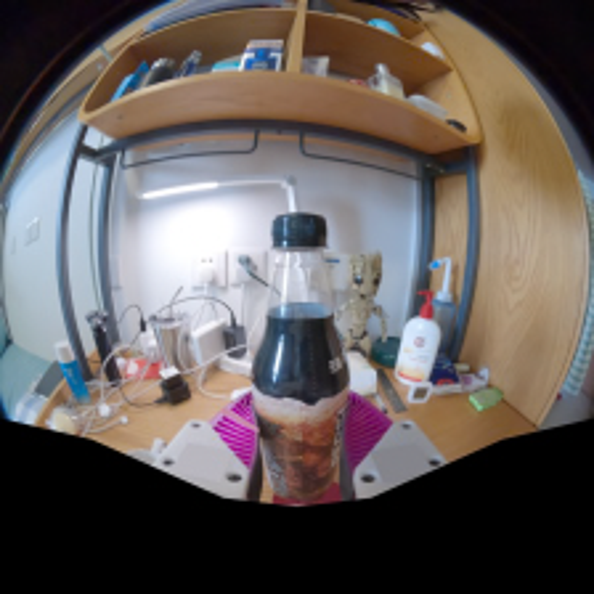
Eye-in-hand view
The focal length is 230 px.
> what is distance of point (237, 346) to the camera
about 45.9 cm
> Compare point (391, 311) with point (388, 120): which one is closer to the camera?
point (388, 120)
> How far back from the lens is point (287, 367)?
about 9.5 cm
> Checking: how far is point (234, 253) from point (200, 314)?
about 16.9 cm
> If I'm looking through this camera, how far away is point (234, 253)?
about 51.8 cm
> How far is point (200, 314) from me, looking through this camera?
about 52.4 cm
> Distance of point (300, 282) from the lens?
about 9.7 cm
